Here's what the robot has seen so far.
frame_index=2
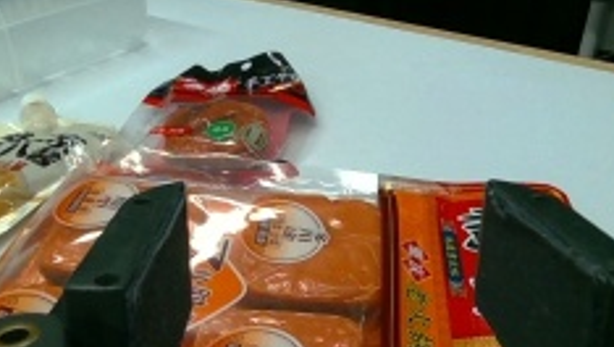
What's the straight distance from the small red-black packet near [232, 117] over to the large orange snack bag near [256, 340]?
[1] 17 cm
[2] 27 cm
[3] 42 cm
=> 1
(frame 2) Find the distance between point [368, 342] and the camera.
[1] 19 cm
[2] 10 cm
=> 1
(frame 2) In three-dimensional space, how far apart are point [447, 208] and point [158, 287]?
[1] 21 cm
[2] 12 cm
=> 1
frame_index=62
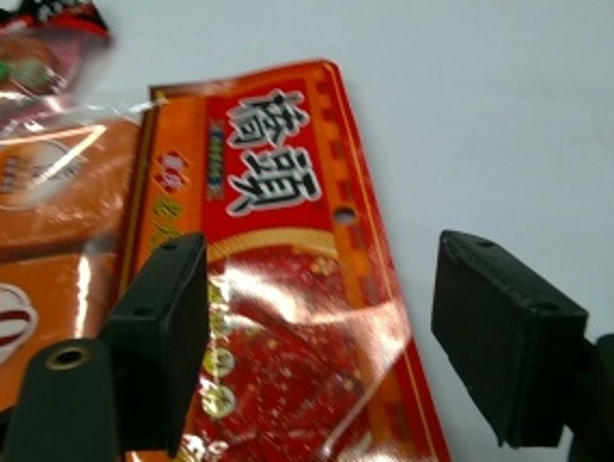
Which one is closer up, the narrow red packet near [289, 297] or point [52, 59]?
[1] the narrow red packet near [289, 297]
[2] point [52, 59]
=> 1
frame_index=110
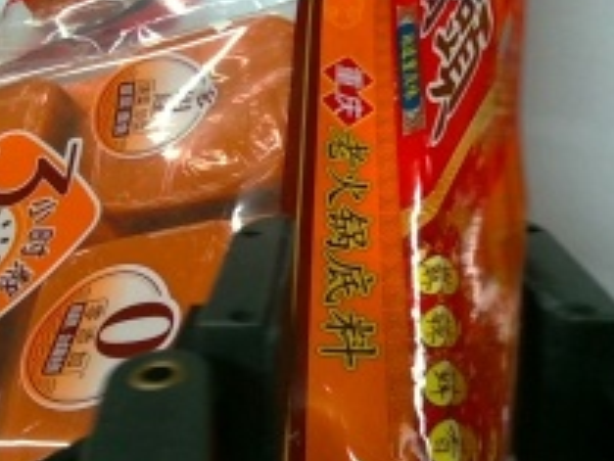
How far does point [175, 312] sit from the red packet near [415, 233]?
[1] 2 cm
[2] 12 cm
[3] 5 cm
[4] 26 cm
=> 3
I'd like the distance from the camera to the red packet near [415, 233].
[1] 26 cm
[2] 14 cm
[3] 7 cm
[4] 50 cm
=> 2
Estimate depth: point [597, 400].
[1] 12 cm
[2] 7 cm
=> 2
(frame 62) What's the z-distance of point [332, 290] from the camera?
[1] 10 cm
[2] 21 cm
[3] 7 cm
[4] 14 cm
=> 4
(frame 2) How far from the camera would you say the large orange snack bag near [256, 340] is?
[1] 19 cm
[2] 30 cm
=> 1
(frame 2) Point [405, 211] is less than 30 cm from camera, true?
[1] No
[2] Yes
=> 2
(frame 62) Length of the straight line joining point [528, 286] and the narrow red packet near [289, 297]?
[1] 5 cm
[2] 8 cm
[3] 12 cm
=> 2
